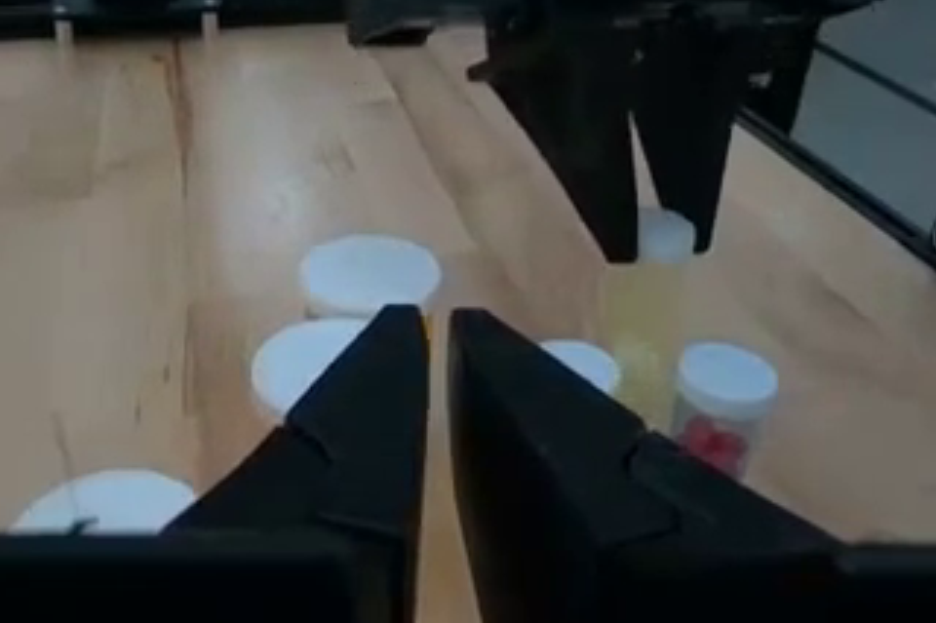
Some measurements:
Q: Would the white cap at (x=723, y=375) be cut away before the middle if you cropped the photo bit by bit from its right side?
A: yes
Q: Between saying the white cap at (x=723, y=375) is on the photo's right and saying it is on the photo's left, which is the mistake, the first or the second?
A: the second
